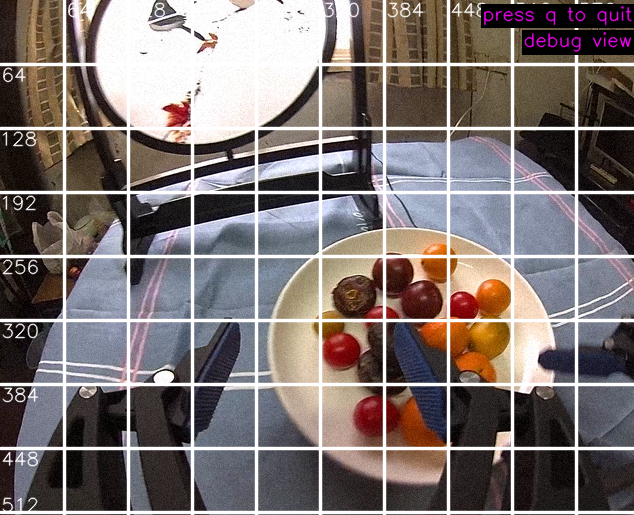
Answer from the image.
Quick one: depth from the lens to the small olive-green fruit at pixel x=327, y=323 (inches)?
approximately 9.0 inches
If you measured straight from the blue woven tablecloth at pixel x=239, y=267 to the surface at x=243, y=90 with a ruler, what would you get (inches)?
approximately 8.3 inches
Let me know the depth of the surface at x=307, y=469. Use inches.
approximately 6.4 inches
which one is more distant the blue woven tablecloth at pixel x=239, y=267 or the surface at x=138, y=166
the surface at x=138, y=166
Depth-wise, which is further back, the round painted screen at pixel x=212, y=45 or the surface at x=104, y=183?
the surface at x=104, y=183
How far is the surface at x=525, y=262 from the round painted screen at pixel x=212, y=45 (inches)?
approximately 18.1 inches
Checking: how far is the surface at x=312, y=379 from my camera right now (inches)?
approximately 8.2 inches
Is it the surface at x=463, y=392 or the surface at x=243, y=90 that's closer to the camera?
the surface at x=463, y=392
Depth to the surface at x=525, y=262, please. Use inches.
approximately 11.4 inches
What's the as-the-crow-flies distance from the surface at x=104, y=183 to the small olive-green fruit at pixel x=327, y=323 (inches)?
approximately 12.9 inches
